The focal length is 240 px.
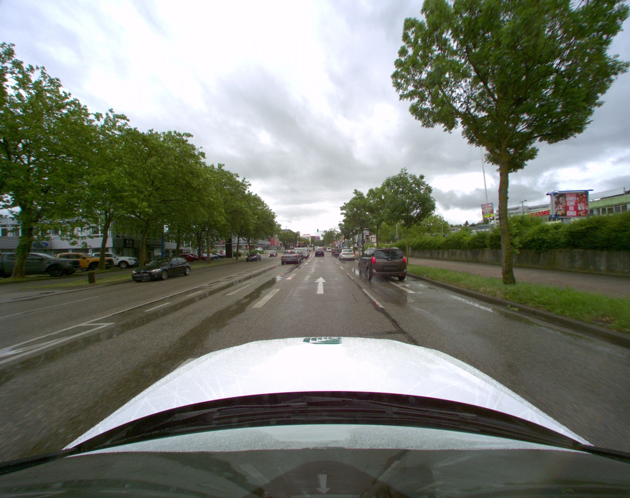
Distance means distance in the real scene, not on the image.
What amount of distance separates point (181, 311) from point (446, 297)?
25.1 feet

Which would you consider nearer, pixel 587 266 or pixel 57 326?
pixel 57 326

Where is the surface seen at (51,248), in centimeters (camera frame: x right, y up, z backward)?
(-3440, -12, -3029)

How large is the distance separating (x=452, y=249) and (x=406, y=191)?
817 cm

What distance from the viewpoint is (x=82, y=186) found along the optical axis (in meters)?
15.6

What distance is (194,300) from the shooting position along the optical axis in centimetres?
761

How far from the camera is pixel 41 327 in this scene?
5166mm

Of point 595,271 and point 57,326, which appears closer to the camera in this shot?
point 57,326

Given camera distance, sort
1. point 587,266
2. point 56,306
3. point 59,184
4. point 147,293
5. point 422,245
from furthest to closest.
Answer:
point 422,245 > point 59,184 > point 587,266 > point 147,293 > point 56,306

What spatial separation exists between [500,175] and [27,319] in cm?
1363

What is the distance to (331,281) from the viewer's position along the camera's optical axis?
36.8 feet

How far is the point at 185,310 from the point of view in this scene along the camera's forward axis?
6.20 metres

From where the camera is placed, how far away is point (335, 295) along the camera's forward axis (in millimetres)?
7770

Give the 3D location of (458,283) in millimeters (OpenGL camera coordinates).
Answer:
(5234, -1334, -8871)

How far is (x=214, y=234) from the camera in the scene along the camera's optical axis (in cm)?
3884

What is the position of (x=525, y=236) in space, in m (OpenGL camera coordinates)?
(11.20, 0.58, -12.80)

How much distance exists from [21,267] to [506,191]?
26808 millimetres

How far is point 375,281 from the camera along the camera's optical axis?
10.7 metres

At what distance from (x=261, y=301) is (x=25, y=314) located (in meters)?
6.47

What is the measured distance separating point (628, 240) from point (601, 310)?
7173 millimetres

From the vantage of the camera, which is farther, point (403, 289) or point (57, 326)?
point (403, 289)

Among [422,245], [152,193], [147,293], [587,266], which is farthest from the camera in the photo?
[422,245]

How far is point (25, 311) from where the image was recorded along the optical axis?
7.23 m
